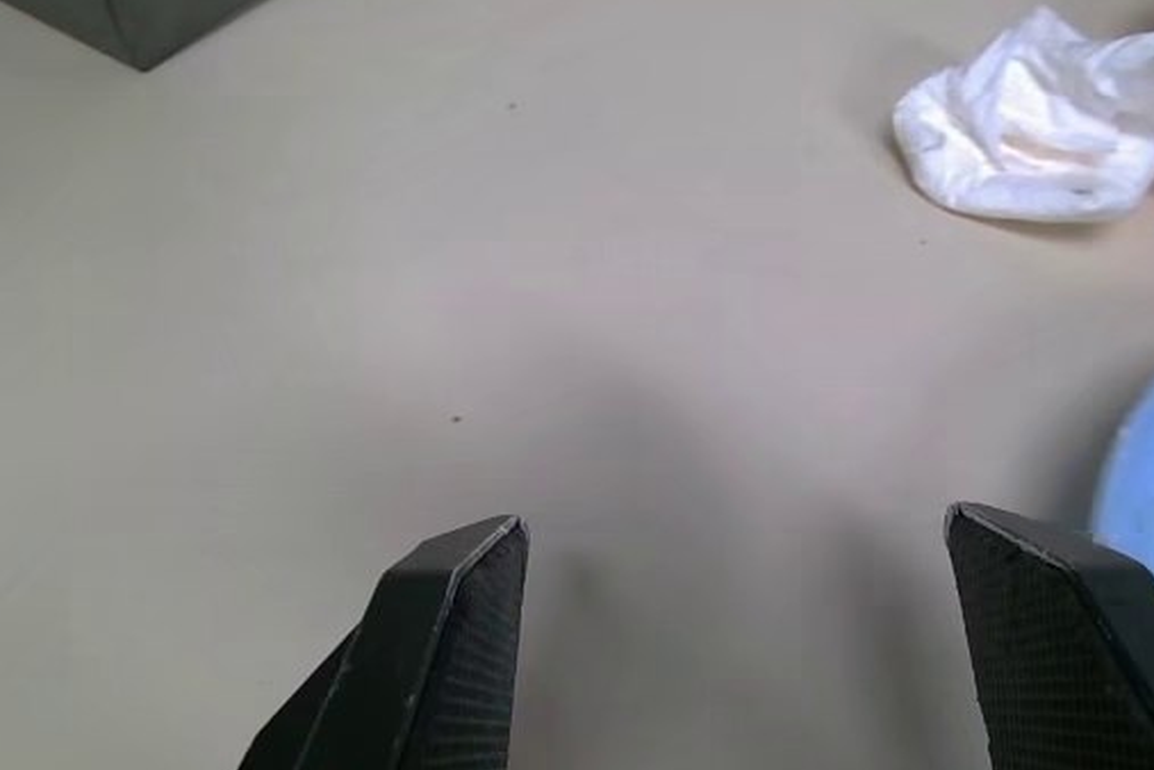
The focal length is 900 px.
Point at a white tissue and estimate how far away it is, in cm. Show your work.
Pixel: (1052, 130)
Opposite edges: (1072, 223), (1090, 39)
Size in the image = sqrt((1090 - 1072)**2 + (223 - 39)**2) = 185 px
Real size ~ 4.1 cm
Depth = focal length * real size / size in the image = 900 * 4.1 / 185 = 19.9 cm
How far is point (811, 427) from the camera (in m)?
0.155
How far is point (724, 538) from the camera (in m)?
0.139
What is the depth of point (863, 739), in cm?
11.9
